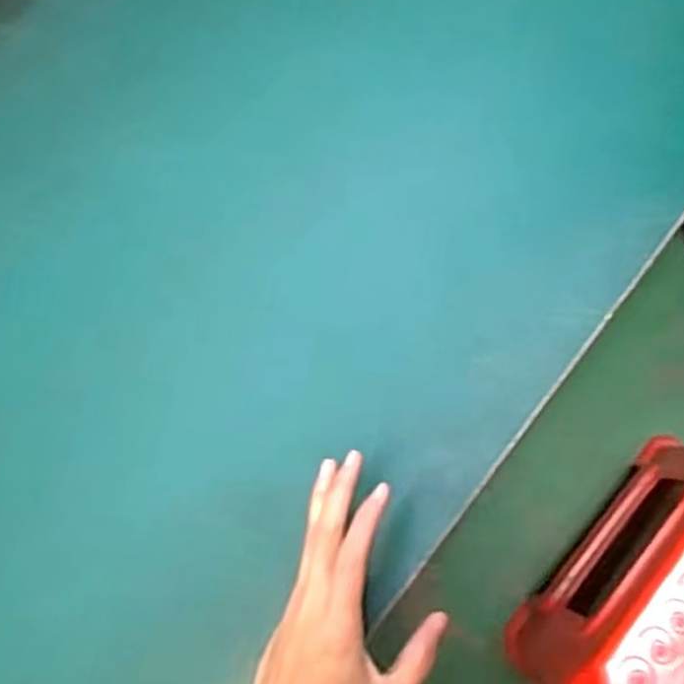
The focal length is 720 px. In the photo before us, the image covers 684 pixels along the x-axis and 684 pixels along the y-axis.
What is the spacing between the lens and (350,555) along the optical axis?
1.431 feet

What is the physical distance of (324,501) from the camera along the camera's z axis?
1.542 feet

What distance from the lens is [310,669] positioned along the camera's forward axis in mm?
430

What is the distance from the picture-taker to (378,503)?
441 mm

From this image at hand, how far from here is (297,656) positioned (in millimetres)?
442

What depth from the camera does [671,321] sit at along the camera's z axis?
3.846 ft

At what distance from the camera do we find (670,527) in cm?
69.5

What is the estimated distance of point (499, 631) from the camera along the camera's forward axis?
1.100m

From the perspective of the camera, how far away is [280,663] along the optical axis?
1.498 feet

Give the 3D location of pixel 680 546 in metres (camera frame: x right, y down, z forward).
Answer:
(0.311, 0.182, 0.663)
